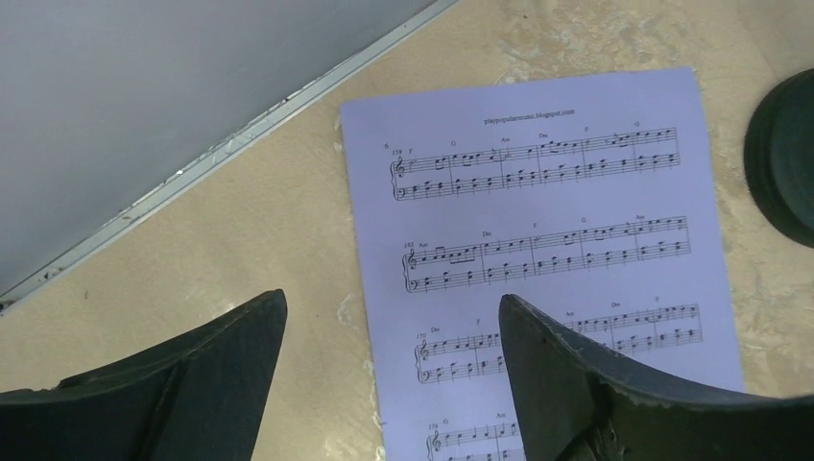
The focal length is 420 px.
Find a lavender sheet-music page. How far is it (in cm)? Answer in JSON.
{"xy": [533, 186], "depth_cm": 24.2}
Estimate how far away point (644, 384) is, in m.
0.070
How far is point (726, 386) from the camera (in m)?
0.240
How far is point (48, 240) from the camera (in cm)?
23.3
